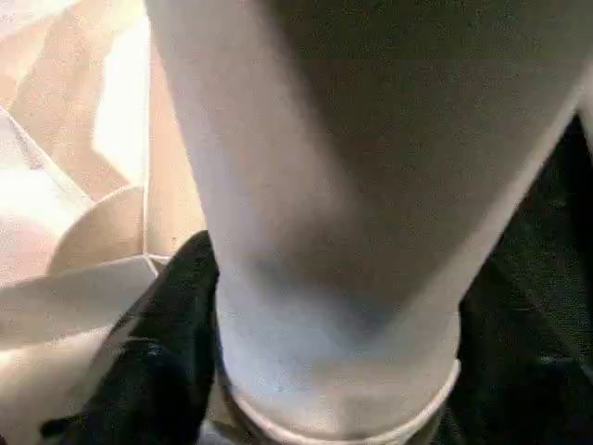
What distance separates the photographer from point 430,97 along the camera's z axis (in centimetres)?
3.9

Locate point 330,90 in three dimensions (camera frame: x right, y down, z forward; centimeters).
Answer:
(0.4, -1.5, 3.9)

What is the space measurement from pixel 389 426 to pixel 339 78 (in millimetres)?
71

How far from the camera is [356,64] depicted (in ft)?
0.12

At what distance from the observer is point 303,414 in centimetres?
7.8

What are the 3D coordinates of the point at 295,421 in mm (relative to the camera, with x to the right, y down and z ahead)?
(0, 43, 80)

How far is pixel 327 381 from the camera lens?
2.80 inches

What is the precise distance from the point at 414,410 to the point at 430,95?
0.07 m

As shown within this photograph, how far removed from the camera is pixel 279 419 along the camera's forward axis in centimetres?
8.1

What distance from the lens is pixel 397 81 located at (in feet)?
0.12

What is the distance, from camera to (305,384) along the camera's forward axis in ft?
0.24

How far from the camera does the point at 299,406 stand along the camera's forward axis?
0.08 metres

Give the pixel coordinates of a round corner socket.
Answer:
(93, 233)
